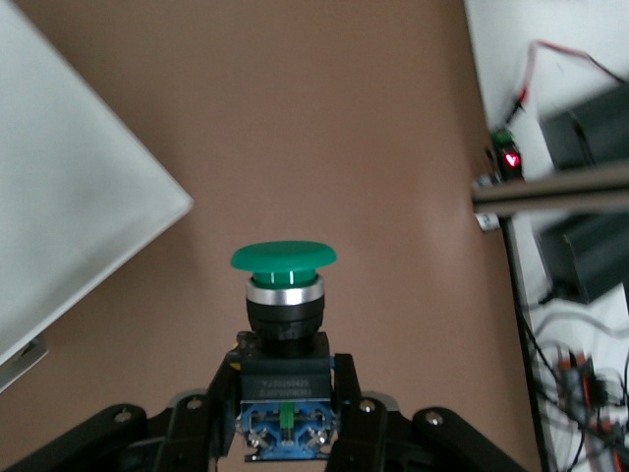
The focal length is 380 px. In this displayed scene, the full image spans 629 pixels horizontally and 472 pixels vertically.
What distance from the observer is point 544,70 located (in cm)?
56.9

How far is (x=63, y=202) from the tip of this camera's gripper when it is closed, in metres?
0.305

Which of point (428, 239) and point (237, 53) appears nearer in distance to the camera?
point (237, 53)

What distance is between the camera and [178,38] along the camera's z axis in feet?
1.446

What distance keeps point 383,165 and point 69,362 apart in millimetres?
446

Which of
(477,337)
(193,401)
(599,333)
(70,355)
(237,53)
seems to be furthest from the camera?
(599,333)

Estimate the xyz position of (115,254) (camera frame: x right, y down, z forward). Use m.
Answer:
(-0.192, 0.016, 0.361)

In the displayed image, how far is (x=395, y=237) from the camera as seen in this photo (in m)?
0.524

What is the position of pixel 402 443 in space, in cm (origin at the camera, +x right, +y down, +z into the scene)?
(2.4, 5.8, 10.6)

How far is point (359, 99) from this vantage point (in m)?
0.506

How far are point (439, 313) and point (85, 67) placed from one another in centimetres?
53.8

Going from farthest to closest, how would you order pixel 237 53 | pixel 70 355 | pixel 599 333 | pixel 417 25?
pixel 599 333 > pixel 417 25 > pixel 237 53 > pixel 70 355

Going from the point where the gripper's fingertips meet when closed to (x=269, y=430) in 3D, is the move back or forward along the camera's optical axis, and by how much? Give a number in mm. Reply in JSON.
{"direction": "back", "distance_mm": 26}

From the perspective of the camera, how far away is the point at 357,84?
505mm

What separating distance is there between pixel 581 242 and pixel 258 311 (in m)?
0.530

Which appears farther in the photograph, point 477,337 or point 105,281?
point 477,337

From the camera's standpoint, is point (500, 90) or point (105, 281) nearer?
point (105, 281)

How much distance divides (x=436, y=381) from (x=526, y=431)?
19.0cm

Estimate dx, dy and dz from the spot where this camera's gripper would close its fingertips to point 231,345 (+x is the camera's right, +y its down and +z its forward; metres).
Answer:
(-0.094, 0.073, 0.302)

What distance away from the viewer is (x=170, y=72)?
43.9cm

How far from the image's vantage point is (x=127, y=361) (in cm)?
43.3

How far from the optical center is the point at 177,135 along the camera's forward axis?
44.3cm

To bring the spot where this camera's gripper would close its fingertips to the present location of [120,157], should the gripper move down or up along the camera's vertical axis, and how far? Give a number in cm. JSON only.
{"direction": "up", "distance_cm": 13.7}

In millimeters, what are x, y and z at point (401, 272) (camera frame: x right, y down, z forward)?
(117, 49, 527)

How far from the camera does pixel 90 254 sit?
355 mm

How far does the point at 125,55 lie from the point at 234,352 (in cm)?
41.7

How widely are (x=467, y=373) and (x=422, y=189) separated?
11.02 inches
